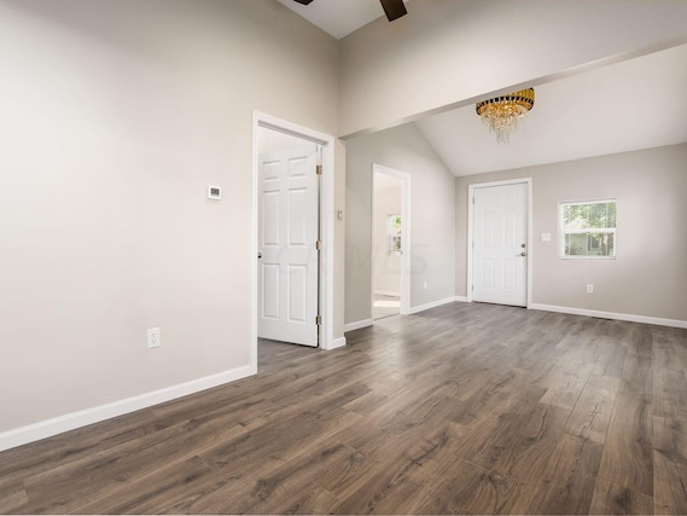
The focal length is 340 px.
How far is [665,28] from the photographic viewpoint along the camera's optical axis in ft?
5.65

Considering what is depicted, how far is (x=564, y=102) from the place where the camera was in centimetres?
439

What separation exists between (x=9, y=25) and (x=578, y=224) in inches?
255

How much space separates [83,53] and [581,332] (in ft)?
17.3

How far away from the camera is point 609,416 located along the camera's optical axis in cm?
205

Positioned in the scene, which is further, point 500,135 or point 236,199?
point 500,135

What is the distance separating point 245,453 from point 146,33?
257 centimetres

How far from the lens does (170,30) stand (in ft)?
7.59

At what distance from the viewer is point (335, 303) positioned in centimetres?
349

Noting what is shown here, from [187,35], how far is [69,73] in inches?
32.2

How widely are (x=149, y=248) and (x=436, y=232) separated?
4878mm

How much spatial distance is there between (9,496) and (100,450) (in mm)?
355

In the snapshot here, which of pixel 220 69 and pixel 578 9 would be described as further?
pixel 220 69

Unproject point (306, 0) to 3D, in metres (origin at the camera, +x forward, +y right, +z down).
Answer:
(2.73, -0.29, -2.05)

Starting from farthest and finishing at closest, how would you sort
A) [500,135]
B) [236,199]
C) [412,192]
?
[412,192] > [500,135] > [236,199]

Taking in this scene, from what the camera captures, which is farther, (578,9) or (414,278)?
(414,278)

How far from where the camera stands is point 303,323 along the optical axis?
11.7 feet

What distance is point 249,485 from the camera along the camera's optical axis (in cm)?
147

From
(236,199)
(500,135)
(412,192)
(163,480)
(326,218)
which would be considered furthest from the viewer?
(412,192)

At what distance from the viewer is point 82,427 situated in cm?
198

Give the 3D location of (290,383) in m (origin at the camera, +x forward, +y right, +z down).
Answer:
(2.59, -0.40, 0.95)

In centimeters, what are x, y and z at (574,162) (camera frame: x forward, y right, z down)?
(528, 363, -150)

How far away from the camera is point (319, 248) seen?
344cm
